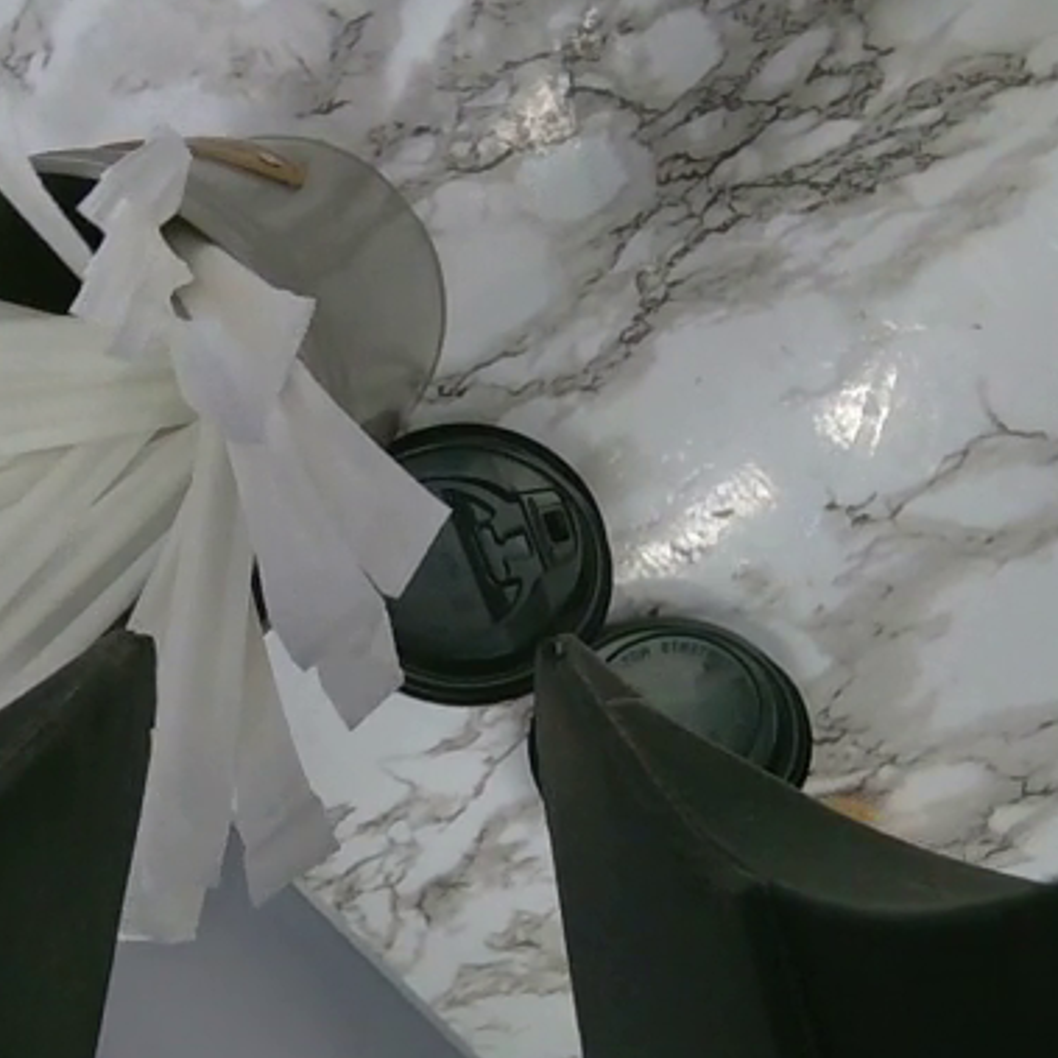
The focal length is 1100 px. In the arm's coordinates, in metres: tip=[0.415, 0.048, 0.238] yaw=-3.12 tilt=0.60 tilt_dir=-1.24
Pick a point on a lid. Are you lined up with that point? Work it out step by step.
Lid: at (515, 576)
Spot straight below the gripper: (343, 659)
Offset right in the picture ~ 0.005 m
Offset up in the picture ~ -0.061 m, ignoring height (the point only appears above the landing spot because of the viewpoint)
Picture right, in the arm's axes = (cos(yaw), sin(yaw)) = (cos(-3.12), sin(-3.12)) = (-1.000, -0.022)
Picture up, in the arm's axes = (-sin(yaw), cos(yaw)) = (0.022, -1.000)
Move = offset right * picture right + offset up * picture up = 0.005 * (-1.000, -0.022) + (-0.061) * (0.022, -1.000) = (-0.006, 0.061) m
Target = tip + move = (0.415, 0.048) + (-0.006, 0.061) = (0.409, 0.109) m
Distance to move = sqrt((-0.006)**2 + 0.061**2) = 0.061 m
Lined up (within 0.02 m)? 0.061 >= 0.02, so no
